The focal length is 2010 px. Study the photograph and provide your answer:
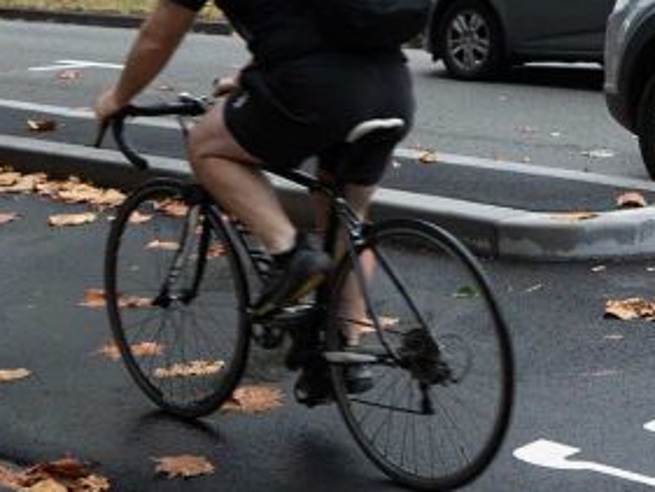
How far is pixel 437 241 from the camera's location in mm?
5131

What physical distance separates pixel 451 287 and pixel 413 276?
162mm

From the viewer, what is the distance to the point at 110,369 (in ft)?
22.4

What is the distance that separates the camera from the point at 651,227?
799 cm

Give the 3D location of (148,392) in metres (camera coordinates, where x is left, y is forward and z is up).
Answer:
(0.54, 6.27, -0.44)

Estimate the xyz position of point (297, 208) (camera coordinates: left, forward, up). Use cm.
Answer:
(9, 621, 11)

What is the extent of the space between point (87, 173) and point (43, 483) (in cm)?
494

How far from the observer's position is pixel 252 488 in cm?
550

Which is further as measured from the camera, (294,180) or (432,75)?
(432,75)

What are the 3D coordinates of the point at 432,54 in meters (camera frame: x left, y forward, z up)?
(-0.85, 16.42, 1.56)

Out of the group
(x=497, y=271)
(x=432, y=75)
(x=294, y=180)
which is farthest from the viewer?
(x=432, y=75)

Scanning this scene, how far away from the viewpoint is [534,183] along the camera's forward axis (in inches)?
358

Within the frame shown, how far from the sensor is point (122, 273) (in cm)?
633

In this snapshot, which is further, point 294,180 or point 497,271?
point 497,271

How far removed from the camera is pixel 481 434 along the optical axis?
5203mm

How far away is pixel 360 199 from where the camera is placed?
5381mm

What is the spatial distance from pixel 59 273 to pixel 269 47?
3.36 m

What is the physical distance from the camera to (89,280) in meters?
8.24

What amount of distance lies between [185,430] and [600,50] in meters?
9.11

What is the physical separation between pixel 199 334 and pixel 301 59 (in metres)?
1.13

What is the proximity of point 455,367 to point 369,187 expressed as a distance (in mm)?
563

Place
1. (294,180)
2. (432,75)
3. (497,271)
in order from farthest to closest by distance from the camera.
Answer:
1. (432,75)
2. (497,271)
3. (294,180)
